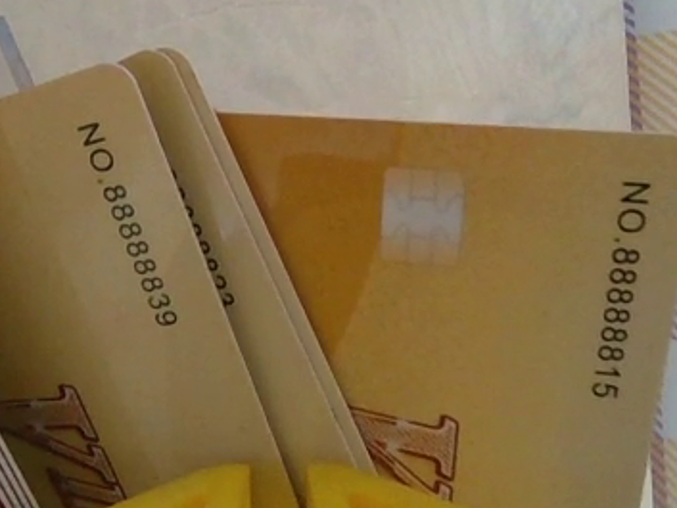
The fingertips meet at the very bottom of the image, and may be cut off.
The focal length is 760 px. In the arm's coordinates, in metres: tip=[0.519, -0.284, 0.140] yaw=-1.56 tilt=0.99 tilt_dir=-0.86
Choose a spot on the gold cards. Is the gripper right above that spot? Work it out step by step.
Gold cards: pixel (474, 313)
Going straight down, the gripper lands at: (277, 503)
Offset right in the image ≈ 0.005 m
Offset up in the image ≈ 0.023 m
Image right, in the arm's axes = (cos(yaw), sin(yaw)) = (cos(-1.56), sin(-1.56)) = (0.011, -1.000)
Image up, in the arm's axes = (-sin(yaw), cos(yaw)) = (1.000, 0.011)
Move = offset right × image right + offset up × image up = 0.005 × (0.011, -1.000) + 0.023 × (1.000, 0.011) = (0.023, -0.005) m
Goal = tip + move = (0.519, -0.284) + (0.023, -0.005) = (0.542, -0.289) m
Distance to move = √(0.023² + (-0.005)²) = 0.024 m
Lined up (within 0.02 m)? 0.024 ≥ 0.02, so no
